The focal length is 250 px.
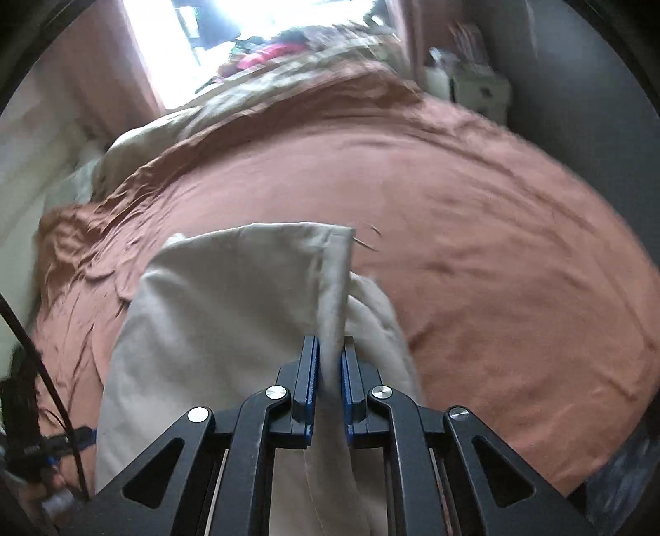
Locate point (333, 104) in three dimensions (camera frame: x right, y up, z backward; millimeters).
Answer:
(9, 523, -666)

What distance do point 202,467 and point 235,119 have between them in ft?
2.85

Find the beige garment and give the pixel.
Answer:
[231,289]

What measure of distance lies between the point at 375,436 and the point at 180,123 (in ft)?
4.06

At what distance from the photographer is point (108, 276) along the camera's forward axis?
43.9cm

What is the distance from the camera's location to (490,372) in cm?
17.8

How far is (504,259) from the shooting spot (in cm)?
24.1

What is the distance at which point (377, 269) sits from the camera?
0.27m

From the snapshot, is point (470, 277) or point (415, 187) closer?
point (470, 277)

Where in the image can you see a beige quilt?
(256,95)

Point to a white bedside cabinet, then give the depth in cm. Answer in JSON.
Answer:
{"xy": [479, 91], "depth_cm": 93.2}

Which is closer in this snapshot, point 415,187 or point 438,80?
point 415,187

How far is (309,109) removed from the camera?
2.243ft

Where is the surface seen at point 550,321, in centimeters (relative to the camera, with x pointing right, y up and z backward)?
(21.7, -4.4, -18.6)

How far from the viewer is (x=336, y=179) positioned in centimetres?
40.5

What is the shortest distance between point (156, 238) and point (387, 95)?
729 mm

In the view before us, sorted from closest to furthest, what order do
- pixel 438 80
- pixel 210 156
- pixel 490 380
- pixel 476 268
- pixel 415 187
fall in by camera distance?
pixel 490 380 < pixel 476 268 < pixel 415 187 < pixel 210 156 < pixel 438 80

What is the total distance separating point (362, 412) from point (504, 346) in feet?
0.62

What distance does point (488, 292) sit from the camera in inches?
8.81

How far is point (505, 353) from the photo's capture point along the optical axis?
0.18 meters
